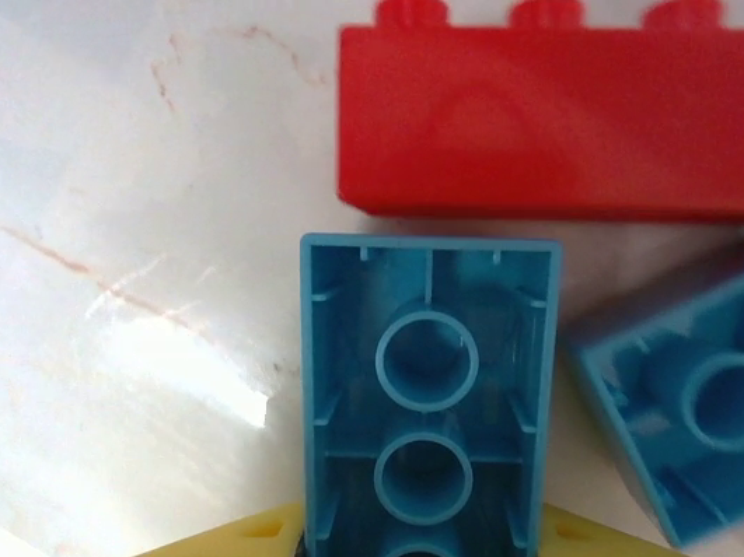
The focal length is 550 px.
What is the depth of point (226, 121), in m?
0.092
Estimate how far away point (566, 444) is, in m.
0.097
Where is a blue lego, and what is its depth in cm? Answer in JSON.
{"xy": [429, 332], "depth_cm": 8.4}
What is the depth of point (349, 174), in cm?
6.5
